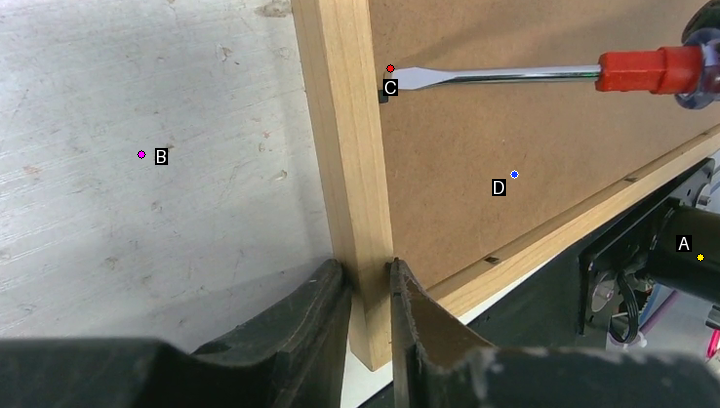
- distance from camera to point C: 0.137 m.
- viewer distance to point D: 0.188 m.
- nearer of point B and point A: Point B.
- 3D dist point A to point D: 0.193 m.
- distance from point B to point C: 0.078 m.
